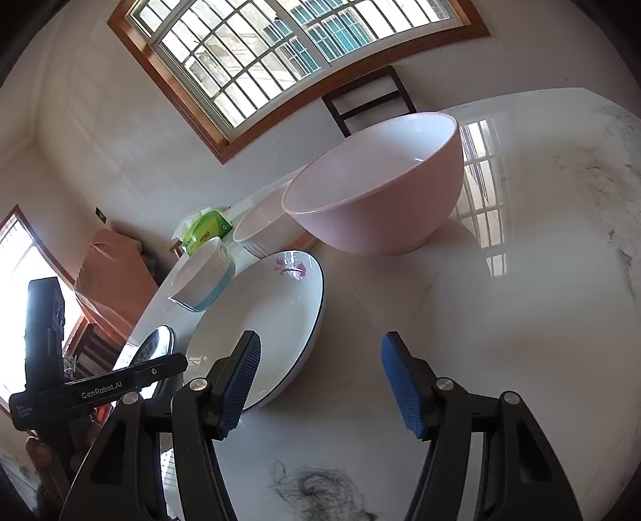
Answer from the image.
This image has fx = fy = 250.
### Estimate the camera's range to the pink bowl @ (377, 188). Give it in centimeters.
About 11.1 centimeters

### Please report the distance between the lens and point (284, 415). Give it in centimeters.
About 14.5 centimeters

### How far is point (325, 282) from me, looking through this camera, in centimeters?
About 21.7 centimeters

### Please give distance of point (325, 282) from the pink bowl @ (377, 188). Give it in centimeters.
About 11.9 centimeters

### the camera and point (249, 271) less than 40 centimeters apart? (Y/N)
Y

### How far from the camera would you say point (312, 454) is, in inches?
About 4.5 inches

